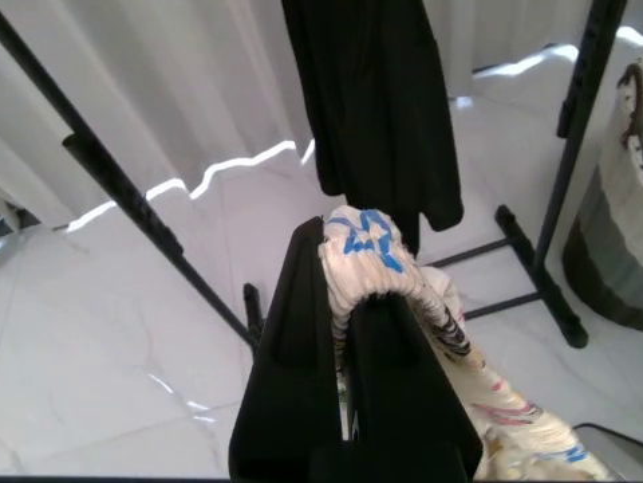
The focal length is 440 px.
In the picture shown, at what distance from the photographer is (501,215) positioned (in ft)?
3.919

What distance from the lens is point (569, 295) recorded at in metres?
1.052

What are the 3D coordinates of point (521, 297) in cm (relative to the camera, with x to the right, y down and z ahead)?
(47.8, 13.4, 107.3)

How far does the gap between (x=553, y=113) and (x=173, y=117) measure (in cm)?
120.9

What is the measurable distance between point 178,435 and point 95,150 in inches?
30.26

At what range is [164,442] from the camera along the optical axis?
104.6cm

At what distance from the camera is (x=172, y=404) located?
1.099 m

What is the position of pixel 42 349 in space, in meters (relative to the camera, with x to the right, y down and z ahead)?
(-0.864, 0.335, 1.274)

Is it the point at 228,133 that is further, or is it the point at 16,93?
the point at 228,133

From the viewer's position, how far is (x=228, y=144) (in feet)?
4.979

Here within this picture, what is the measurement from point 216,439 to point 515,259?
0.866m

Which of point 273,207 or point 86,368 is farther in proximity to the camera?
point 273,207

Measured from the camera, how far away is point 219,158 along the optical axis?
1.558 metres

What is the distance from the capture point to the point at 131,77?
1.225 meters

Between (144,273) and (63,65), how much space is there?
64.7cm

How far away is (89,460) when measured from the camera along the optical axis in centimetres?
105.2

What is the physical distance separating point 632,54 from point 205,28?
1.373 meters

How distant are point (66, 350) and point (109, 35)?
0.919 meters

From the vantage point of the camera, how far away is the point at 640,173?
67.5cm

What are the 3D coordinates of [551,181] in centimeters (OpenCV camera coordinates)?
(64.6, -16.8, 126.9)
